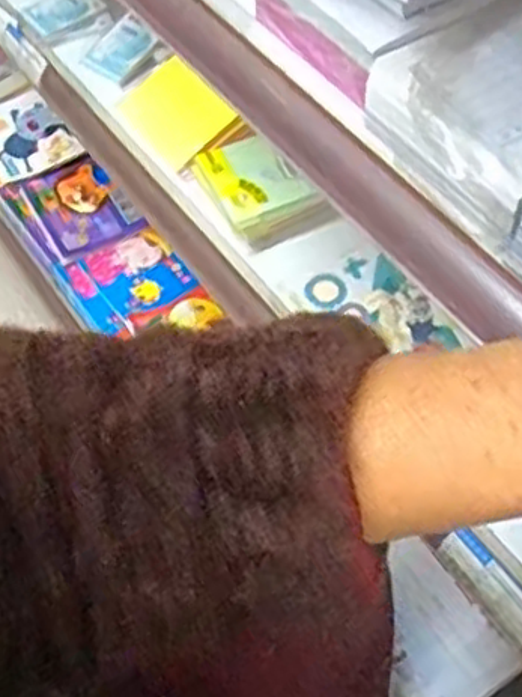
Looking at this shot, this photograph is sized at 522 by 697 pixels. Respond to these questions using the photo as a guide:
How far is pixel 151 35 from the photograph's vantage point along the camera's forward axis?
0.858 m

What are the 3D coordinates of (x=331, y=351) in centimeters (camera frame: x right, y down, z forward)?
(2.1, 0.1, 27.9)

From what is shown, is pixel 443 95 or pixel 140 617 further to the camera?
pixel 443 95

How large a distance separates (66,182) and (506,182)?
764mm

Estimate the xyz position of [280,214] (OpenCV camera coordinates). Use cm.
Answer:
(1.5, -10.6, 71.8)

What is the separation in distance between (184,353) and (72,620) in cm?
8.8

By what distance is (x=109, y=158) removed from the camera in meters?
0.870

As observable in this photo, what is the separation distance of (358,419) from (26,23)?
28.14 inches

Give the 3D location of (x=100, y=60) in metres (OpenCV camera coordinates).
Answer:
(-0.154, -0.275, 0.851)

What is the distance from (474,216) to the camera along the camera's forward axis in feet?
1.429

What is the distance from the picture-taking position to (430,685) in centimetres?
79.8

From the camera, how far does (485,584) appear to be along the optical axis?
0.619 metres

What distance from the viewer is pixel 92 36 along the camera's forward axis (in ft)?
2.880

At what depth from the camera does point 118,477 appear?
287 mm

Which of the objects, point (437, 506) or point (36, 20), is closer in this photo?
point (437, 506)

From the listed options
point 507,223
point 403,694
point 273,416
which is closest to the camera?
point 273,416

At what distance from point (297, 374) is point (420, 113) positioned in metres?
0.200

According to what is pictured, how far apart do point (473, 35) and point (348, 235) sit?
1.230 feet

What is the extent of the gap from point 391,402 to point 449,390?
0.058 ft

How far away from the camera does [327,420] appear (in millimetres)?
273

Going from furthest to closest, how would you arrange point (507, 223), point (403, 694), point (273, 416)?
1. point (403, 694)
2. point (507, 223)
3. point (273, 416)

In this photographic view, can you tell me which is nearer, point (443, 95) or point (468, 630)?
point (443, 95)

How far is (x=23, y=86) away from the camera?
3.841ft
